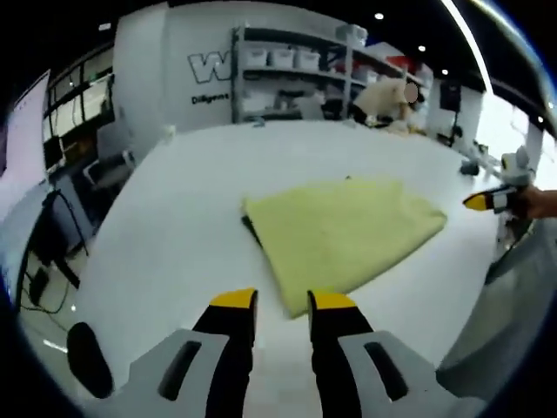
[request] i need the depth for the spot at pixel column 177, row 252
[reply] Depth: 22.9 centimeters.
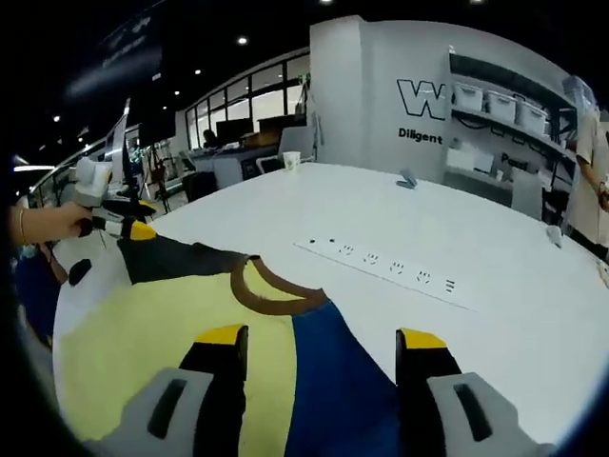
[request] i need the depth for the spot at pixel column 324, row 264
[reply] Depth: 27.3 centimeters.
